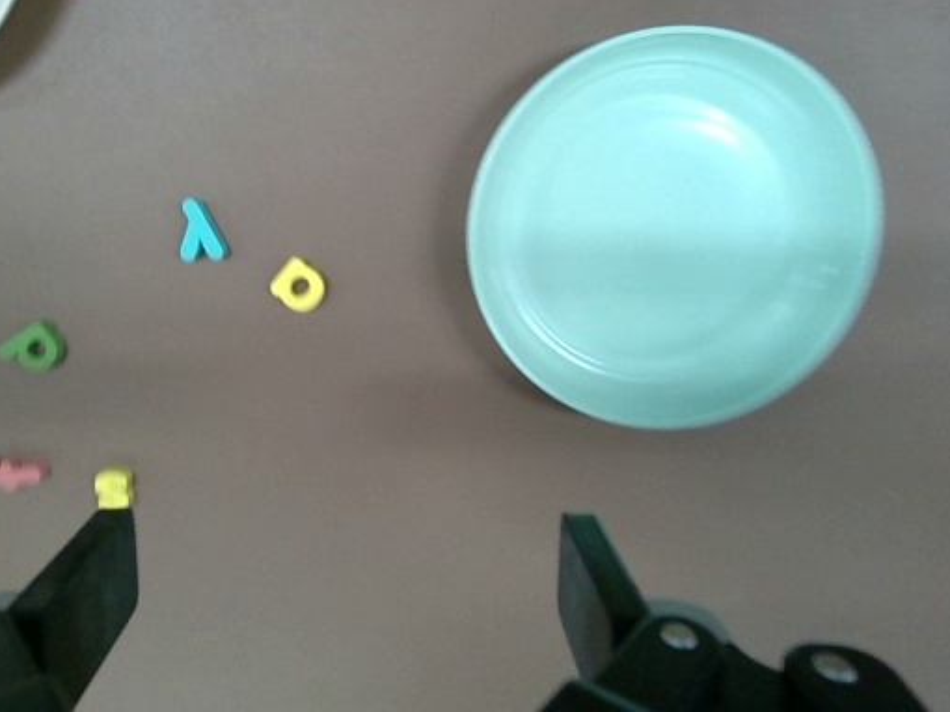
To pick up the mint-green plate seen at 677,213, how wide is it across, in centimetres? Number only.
20.1
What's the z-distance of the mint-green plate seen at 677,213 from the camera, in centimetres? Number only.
37.0
